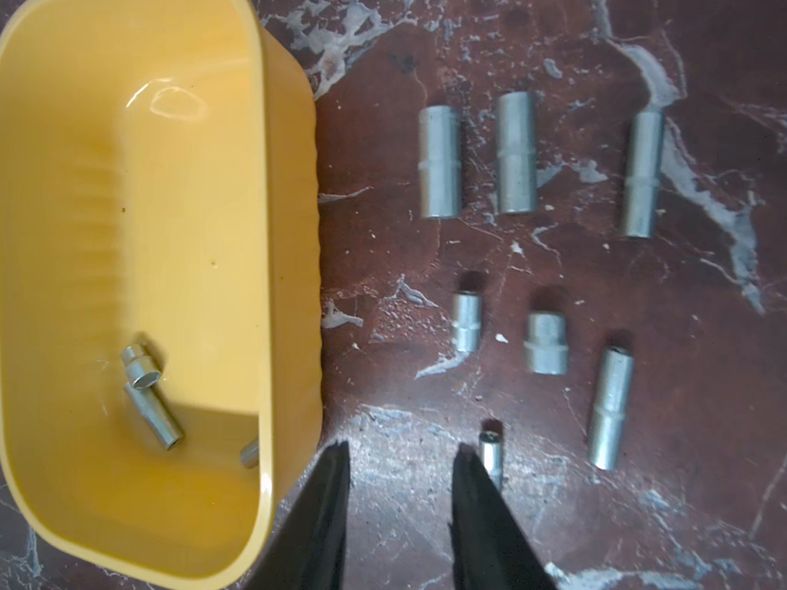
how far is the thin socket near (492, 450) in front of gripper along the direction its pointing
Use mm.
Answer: About 57 mm, forward only.
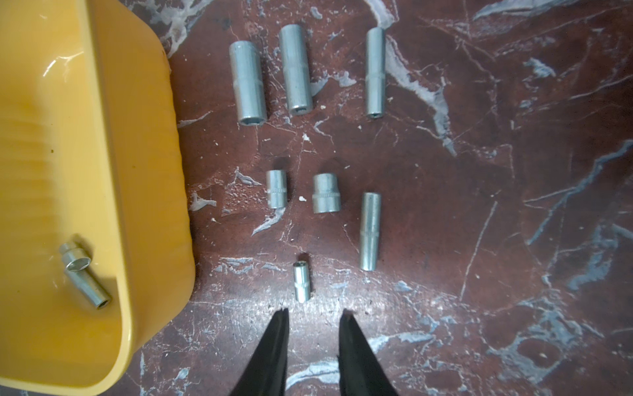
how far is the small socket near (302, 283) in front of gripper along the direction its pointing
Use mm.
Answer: About 50 mm, forward only.
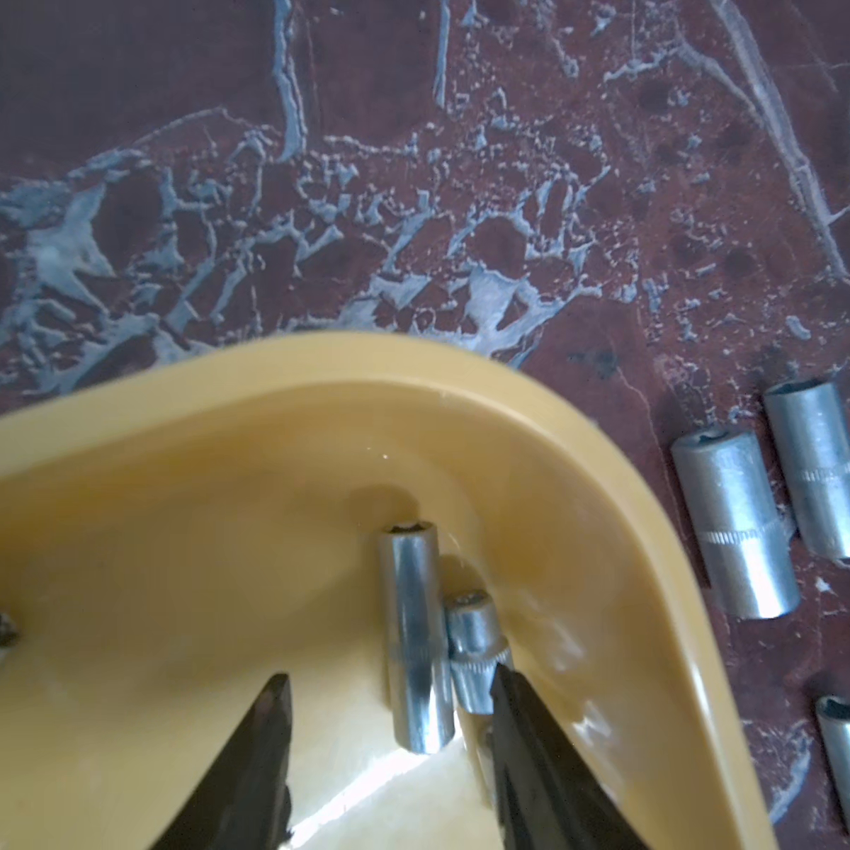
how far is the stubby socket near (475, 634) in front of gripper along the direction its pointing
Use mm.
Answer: About 17 mm, forward only.
